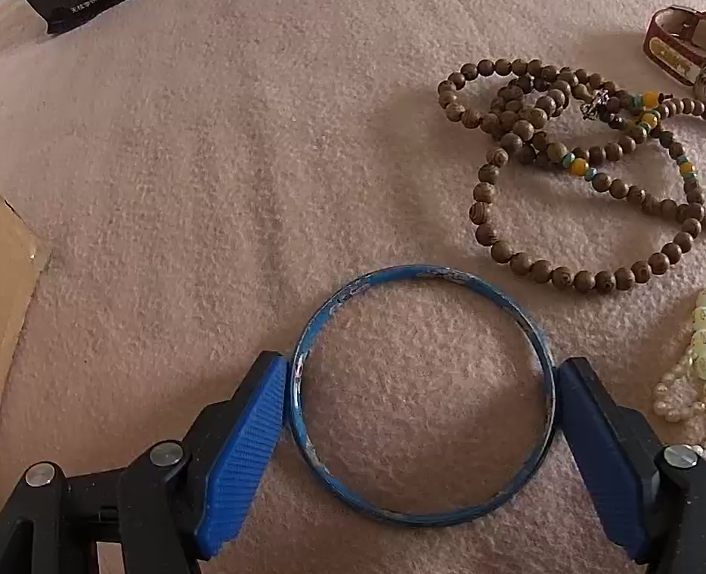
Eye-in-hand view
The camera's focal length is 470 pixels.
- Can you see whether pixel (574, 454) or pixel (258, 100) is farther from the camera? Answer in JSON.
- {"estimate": "pixel (258, 100)"}
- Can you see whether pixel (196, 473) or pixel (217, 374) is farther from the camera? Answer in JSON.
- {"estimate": "pixel (217, 374)"}
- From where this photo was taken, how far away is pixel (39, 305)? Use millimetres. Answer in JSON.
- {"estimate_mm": 142}
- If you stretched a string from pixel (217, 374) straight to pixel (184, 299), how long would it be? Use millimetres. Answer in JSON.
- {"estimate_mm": 27}
